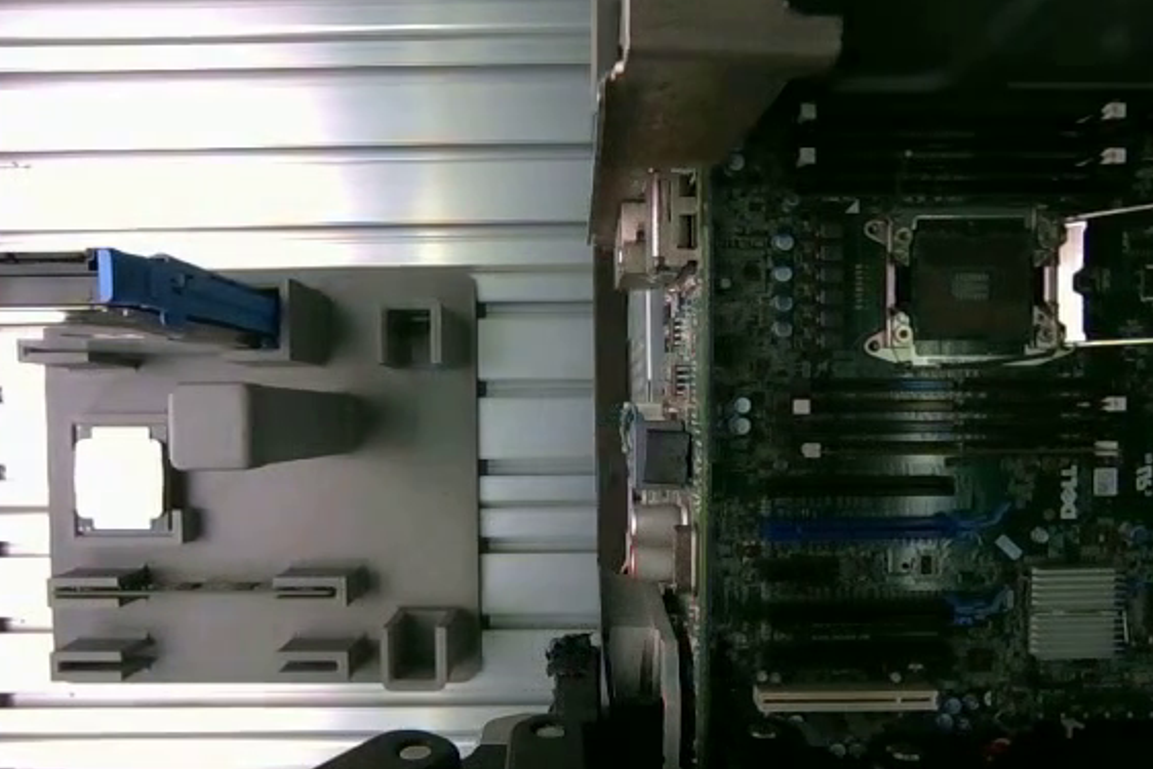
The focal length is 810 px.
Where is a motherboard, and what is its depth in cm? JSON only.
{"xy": [959, 359], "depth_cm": 38.7}
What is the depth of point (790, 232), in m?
0.384
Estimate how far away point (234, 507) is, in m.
0.407
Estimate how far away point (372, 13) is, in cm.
40.3
